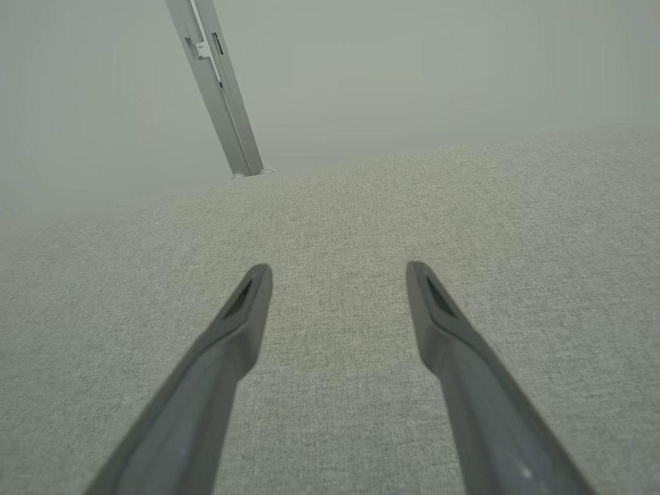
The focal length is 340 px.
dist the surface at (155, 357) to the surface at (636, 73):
869 millimetres.
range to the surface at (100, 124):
680 millimetres.
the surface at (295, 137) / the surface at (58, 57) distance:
462 millimetres.
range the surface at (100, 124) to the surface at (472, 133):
755 millimetres.
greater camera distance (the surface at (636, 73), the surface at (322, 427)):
The surface at (636, 73).
